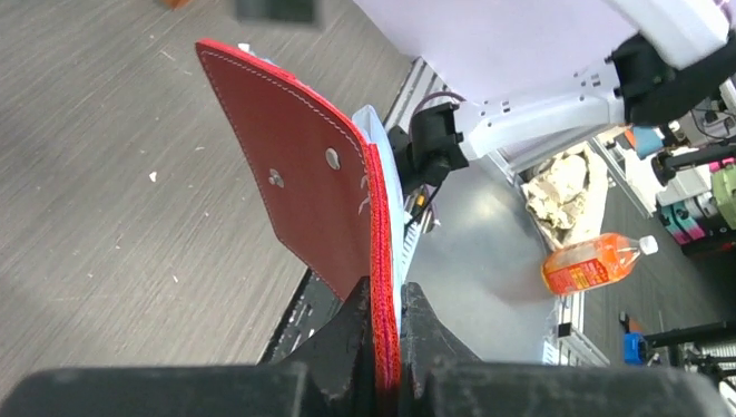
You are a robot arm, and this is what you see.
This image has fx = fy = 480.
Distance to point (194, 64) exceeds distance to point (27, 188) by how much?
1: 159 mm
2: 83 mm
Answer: 1
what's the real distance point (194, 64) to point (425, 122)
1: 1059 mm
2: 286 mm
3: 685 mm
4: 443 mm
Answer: 2
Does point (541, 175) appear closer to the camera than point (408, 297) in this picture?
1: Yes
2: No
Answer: 2
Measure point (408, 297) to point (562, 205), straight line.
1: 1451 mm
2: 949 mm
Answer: 2
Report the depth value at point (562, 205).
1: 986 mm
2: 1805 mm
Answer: 1
